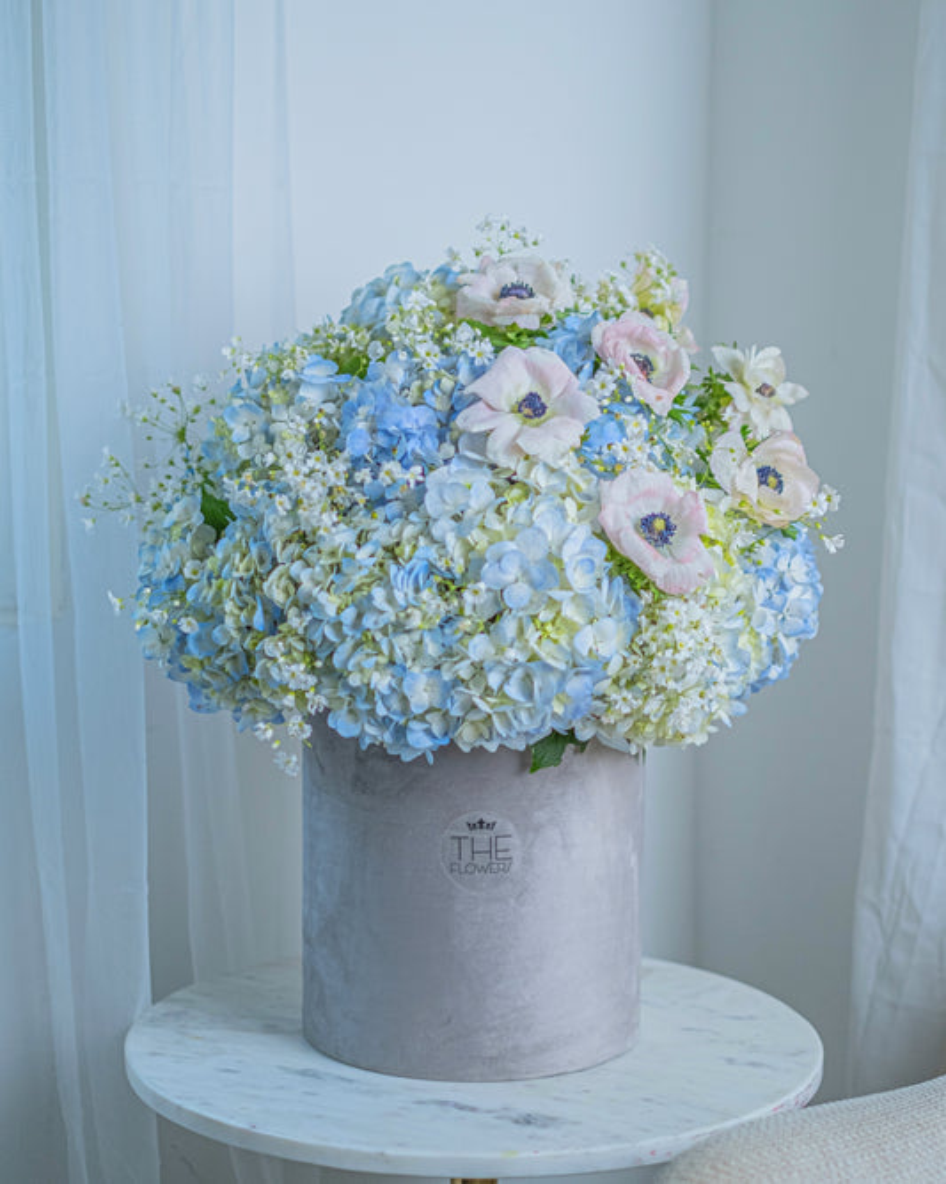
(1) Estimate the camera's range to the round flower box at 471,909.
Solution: 1.24 m.
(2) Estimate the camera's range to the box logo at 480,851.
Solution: 1.24 m.
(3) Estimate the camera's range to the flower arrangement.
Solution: 1.17 m.
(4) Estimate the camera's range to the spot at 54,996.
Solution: 1.42 m.
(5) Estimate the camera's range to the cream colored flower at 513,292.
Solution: 1.26 m.
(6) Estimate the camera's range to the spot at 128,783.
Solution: 1.45 m.
